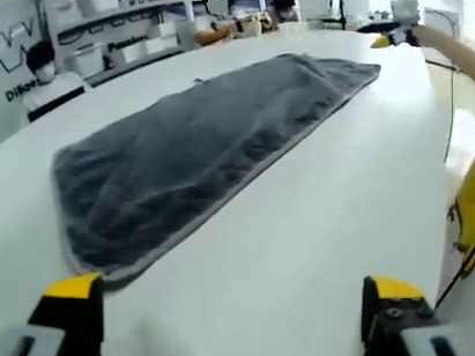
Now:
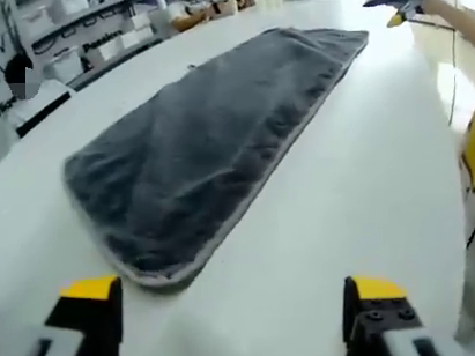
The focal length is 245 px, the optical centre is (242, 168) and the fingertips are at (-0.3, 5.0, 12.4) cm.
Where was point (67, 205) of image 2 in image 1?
[49, 192]
